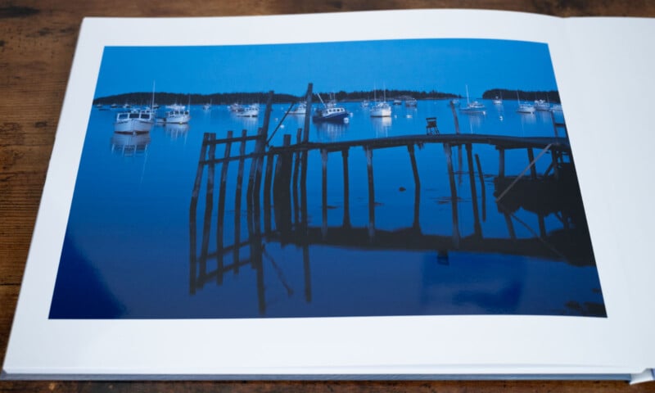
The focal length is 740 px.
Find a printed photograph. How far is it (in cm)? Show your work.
Location: (327, 186)
Opposite edges: (74, 194), (577, 182)
Size in pixels = √((577 - 74)² + (194 - 182)²) = 503 px
True size ≈ 28.0 cm
Depth = focal length · true size / size in pixels = 740 · 28.0 / 503 = 41.2 cm
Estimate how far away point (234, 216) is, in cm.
40.5
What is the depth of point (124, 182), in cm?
41.3
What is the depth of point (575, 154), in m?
0.42
